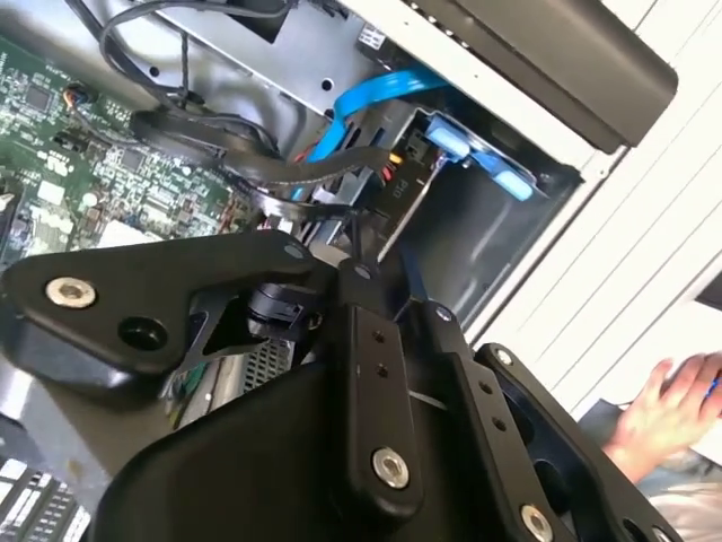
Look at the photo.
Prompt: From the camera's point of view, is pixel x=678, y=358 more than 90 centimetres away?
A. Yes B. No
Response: B

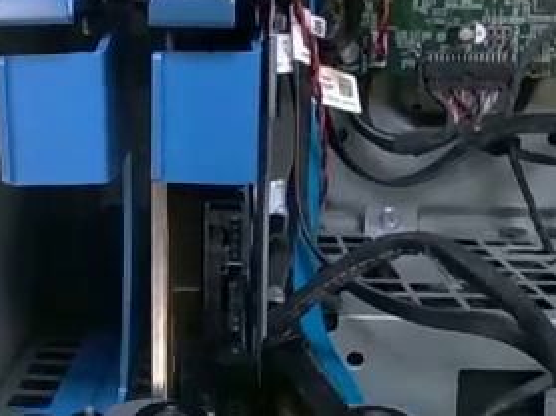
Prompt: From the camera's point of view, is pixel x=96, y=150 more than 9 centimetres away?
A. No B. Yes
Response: B

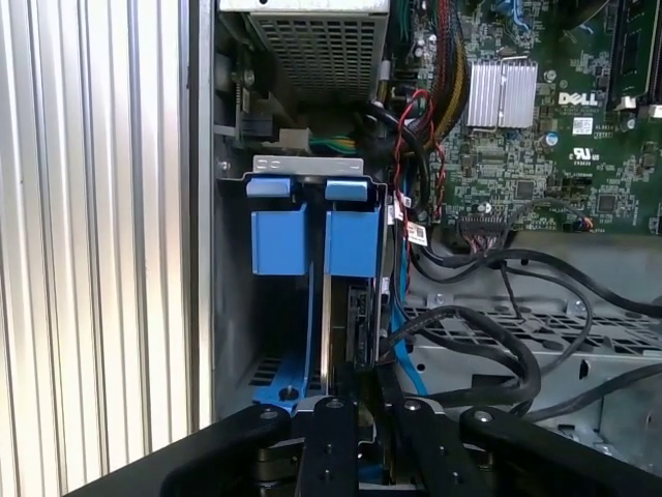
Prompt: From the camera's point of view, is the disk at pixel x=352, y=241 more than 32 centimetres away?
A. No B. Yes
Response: A

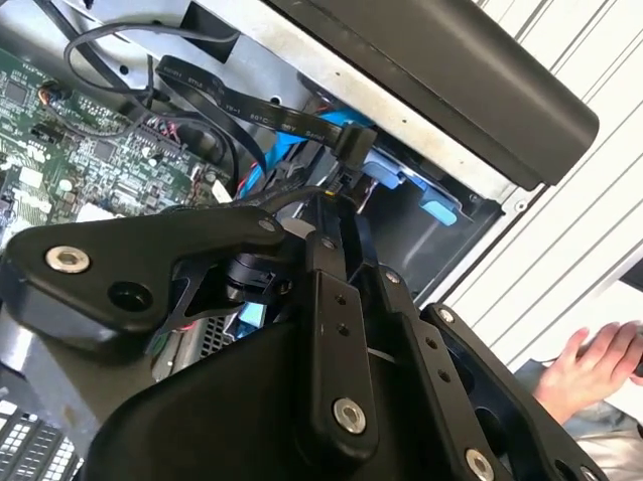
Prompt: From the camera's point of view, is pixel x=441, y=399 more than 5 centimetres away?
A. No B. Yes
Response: B

